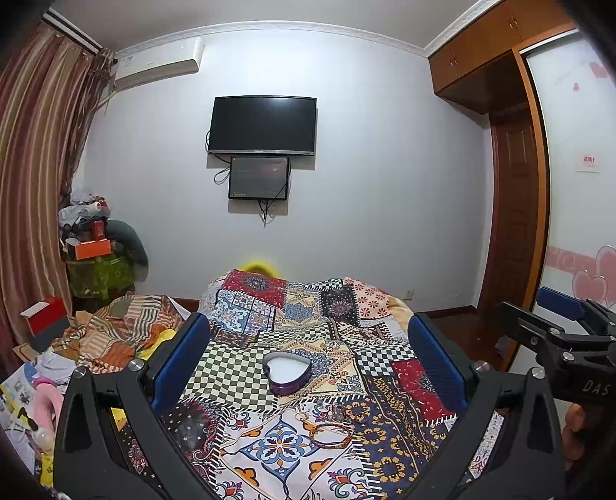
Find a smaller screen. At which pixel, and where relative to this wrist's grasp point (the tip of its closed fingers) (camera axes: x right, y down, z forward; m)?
[259, 178], offset (-0.324, -0.494, 1.361)

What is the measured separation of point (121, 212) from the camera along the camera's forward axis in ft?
4.76

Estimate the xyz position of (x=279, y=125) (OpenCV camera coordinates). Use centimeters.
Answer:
(-19.8, -83.0, 144.6)

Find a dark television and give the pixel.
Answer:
(263,125)

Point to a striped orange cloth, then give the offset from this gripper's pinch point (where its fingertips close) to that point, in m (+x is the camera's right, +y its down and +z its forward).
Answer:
(116, 335), offset (-0.823, 0.339, 0.578)

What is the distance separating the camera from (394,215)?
172.6 centimetres

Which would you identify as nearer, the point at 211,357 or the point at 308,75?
the point at 211,357

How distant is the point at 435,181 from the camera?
5.625ft

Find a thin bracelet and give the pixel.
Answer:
[333,437]

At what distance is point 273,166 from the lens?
148.9 centimetres

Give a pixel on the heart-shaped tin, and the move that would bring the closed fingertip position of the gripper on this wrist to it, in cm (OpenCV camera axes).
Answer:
(287, 372), offset (-4.2, 21.3, 29.2)

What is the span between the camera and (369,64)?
1481mm

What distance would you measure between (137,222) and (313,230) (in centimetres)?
139.0

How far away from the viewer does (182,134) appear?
1.43 meters

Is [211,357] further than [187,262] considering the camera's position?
No

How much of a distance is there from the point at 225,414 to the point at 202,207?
4.931 ft

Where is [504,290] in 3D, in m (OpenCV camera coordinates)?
(1.713, 0.376, 1.510)

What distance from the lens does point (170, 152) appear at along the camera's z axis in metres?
1.44

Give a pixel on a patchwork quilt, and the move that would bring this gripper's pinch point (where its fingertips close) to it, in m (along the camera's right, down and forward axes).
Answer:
(308,339), offset (0.000, 0.205, 0.459)

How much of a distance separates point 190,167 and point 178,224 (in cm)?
43.1

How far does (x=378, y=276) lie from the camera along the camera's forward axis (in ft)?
5.93

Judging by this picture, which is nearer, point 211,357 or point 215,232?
point 211,357

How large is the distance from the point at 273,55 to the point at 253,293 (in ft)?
5.83
